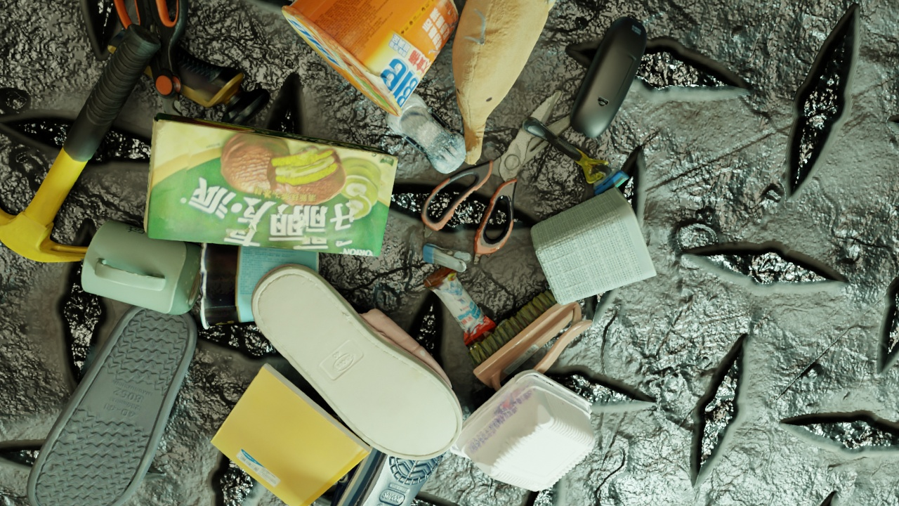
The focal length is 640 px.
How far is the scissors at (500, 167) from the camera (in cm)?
74.0
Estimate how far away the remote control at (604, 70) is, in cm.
71.0
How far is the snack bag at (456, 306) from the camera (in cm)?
76.8
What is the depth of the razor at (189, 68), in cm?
67.4
